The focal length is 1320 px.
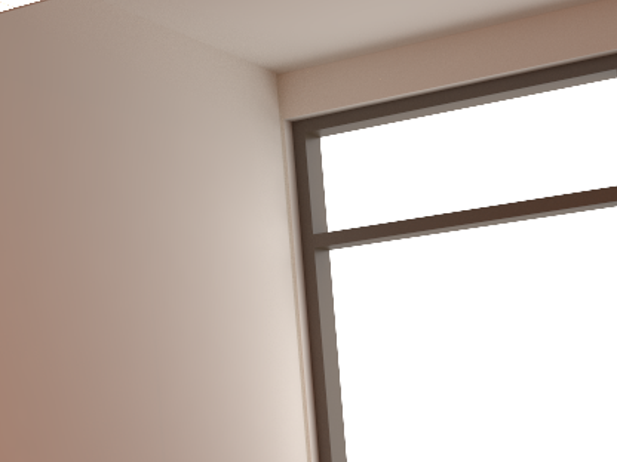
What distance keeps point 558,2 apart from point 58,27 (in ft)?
6.69

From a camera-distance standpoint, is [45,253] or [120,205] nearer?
[45,253]

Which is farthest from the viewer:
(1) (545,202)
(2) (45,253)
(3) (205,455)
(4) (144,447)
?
(1) (545,202)

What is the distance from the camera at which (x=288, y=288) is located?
5889mm

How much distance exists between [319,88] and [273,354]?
1.24m

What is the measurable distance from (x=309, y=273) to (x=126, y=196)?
1.39 metres

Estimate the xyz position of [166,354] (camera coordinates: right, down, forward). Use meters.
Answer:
(-0.53, 0.47, 4.93)

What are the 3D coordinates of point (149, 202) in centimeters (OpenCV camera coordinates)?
(-60, -11, 497)

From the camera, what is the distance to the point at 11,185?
14.0 ft

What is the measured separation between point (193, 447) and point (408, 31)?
1.98 m

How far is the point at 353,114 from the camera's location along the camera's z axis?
5.99 m

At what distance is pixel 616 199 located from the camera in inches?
212

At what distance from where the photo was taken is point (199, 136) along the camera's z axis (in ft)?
17.6

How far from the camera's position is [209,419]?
5.13m

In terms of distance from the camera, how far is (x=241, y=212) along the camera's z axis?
220 inches

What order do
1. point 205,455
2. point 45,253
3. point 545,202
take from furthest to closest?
1. point 545,202
2. point 205,455
3. point 45,253

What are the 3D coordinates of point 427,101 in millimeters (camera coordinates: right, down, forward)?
(520, -563, 5821)

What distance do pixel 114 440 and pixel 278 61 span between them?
207 centimetres

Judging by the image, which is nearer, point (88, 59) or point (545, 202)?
point (88, 59)

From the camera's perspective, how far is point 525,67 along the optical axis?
5.55m

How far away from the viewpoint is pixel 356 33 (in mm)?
5577

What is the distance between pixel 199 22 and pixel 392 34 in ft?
2.87
